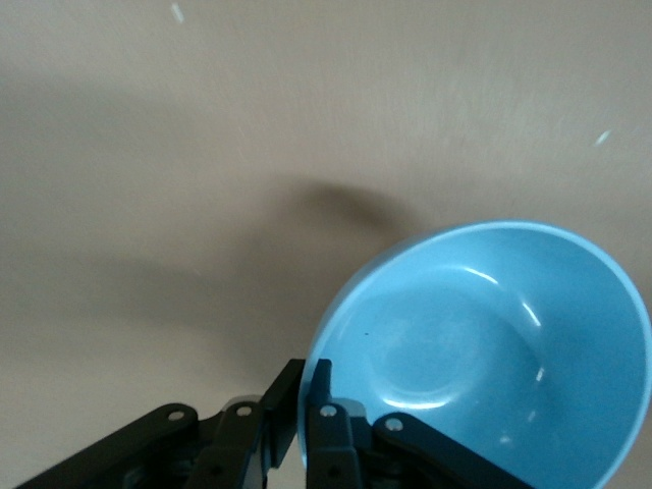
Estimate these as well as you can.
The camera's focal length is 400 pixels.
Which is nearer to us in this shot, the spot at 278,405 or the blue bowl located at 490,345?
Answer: Between the spot at 278,405 and the blue bowl located at 490,345, the one more in the foreground is the spot at 278,405.
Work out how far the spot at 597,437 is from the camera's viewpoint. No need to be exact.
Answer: Measured from the camera, the spot at 597,437 is 0.16m away.
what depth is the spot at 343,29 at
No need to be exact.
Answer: The picture puts the spot at 343,29 at a depth of 0.18m.
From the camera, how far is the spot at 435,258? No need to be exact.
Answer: The spot at 435,258 is at a depth of 0.18m.
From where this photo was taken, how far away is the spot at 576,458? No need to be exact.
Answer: Relative to the camera, the spot at 576,458 sits at a depth of 0.16m.
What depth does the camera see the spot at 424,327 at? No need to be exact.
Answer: The spot at 424,327 appears at a camera distance of 0.19m.
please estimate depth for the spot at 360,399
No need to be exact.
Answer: The range from the camera to the spot at 360,399 is 0.19m.
